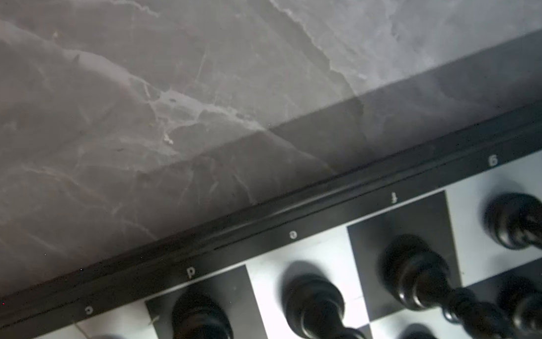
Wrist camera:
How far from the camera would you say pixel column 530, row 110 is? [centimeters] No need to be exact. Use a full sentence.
The camera sees pixel column 530, row 110 at a depth of 13 cm.
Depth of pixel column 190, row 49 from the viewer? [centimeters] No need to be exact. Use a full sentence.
In camera coordinates, pixel column 190, row 49 has a depth of 12 cm.
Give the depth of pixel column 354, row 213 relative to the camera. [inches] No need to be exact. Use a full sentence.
From where the picture was taken, pixel column 354, row 213 is about 5 in away.
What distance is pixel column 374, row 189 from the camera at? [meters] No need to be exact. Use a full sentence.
Relative to the camera, pixel column 374, row 189 sits at a depth of 0.12 m.
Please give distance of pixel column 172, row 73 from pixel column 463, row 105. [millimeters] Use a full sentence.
The estimated distance from pixel column 463, row 105 to pixel column 172, row 73 is 112 mm.
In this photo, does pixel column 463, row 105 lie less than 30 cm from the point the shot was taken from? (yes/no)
Yes.
